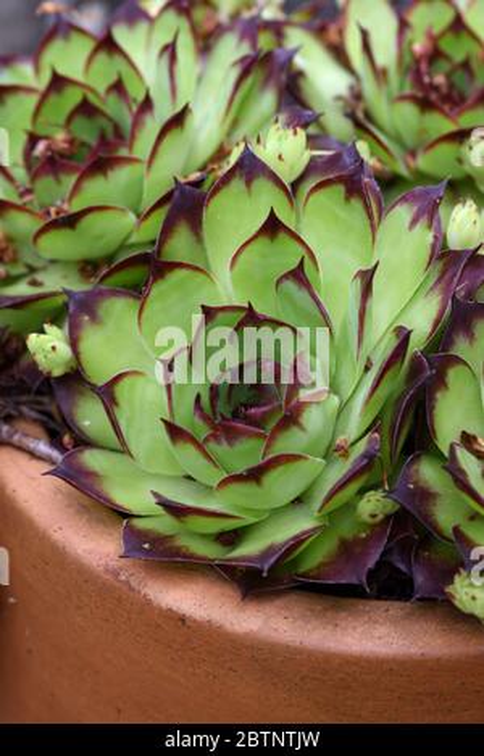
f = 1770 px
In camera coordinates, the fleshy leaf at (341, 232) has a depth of 37.6 cm.
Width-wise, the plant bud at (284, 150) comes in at 1.2 cm.
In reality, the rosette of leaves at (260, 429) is 9.1 cm wide.
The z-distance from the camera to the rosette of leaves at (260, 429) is 35.3 cm.
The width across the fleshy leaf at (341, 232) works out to 1.5 cm.
